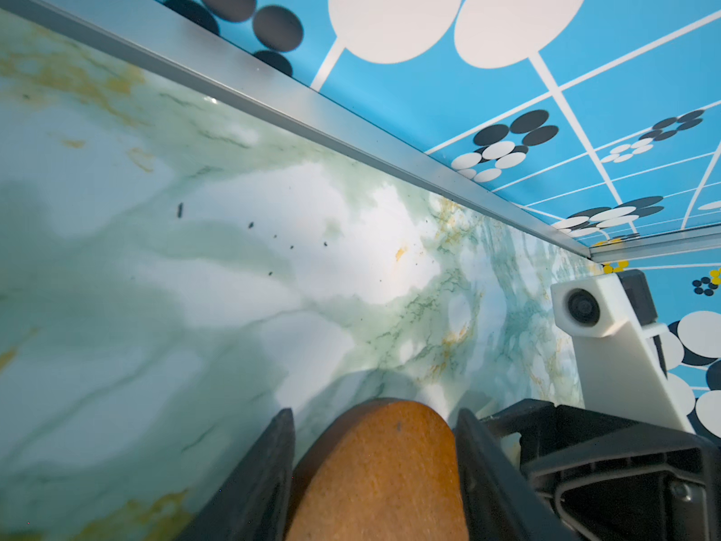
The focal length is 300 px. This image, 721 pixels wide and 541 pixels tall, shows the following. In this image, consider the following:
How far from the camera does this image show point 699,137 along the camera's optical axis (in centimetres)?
23.8

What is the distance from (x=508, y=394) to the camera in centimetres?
21.7

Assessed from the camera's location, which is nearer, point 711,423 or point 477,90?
point 477,90

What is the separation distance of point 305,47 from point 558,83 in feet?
0.48

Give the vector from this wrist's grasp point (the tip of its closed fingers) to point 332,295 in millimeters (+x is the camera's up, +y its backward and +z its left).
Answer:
(36, -25, 14)

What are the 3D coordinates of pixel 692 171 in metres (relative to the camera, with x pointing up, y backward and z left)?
(0.100, -0.304, -0.359)

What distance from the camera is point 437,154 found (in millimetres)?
231

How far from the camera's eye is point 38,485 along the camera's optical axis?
6.6 centimetres

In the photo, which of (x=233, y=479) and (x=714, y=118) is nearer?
(x=233, y=479)

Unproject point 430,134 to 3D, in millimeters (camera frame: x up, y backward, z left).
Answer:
(90, -207, -50)

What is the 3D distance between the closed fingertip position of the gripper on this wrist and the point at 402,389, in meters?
0.05

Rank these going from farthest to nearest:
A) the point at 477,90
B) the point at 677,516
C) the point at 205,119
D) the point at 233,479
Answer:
1. the point at 477,90
2. the point at 677,516
3. the point at 205,119
4. the point at 233,479

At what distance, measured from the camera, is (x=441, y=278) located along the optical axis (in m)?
0.18

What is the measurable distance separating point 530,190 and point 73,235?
14.26 inches

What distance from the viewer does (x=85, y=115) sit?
0.251 feet

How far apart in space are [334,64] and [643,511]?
0.23m

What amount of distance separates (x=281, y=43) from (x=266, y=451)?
0.15m

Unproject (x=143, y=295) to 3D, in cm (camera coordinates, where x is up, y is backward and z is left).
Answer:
(-0.6, -8.1, 5.5)

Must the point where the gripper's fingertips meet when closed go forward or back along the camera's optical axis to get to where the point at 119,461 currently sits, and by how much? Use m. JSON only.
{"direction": "back", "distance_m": 0.022}

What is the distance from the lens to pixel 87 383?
72 mm

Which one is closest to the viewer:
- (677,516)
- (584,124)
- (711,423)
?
(677,516)

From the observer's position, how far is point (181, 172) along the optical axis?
0.294 ft

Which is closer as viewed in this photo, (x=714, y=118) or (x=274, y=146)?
(x=274, y=146)

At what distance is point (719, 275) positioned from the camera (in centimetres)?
52.2

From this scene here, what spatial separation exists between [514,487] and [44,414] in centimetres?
9.9

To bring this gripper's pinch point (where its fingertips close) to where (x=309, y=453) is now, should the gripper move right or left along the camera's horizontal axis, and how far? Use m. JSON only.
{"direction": "left", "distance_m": 0.020}

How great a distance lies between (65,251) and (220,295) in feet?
0.12
